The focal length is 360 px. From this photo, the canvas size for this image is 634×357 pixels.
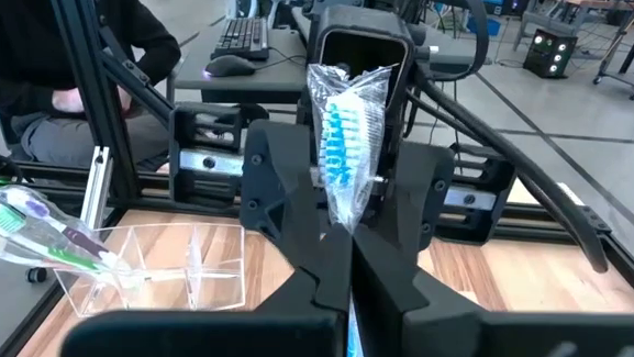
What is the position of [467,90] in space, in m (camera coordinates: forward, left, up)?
(3.772, -1.593, 0.931)

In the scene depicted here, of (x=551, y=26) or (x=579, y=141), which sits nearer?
(x=579, y=141)

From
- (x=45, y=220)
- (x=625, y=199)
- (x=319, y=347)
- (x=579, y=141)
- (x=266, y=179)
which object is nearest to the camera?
(x=319, y=347)

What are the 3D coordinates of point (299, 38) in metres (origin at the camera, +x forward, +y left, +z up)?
(1.187, 0.059, 0.465)

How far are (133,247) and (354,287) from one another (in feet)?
1.525

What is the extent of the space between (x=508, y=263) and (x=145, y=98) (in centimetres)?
53.6

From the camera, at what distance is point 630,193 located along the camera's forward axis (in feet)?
7.654

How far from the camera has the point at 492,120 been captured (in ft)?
10.436

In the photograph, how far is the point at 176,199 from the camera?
0.194 m

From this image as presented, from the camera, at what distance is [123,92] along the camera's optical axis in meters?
0.466

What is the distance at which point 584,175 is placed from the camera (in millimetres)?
2492

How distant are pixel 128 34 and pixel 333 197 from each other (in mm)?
1320

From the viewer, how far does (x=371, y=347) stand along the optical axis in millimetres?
79

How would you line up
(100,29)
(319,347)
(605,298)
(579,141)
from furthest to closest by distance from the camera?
(579,141)
(605,298)
(100,29)
(319,347)

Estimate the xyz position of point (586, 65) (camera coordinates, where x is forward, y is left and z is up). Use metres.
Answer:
(4.635, -3.518, 1.479)

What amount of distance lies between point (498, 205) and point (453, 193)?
0.026 metres

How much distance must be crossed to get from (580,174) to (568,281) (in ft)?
8.320

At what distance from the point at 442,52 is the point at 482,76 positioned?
3794 millimetres

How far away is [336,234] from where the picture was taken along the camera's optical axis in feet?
0.316

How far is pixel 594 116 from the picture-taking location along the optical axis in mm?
3419

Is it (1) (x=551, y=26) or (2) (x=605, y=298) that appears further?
(1) (x=551, y=26)

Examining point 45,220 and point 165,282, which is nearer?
point 45,220

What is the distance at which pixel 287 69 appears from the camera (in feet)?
3.016
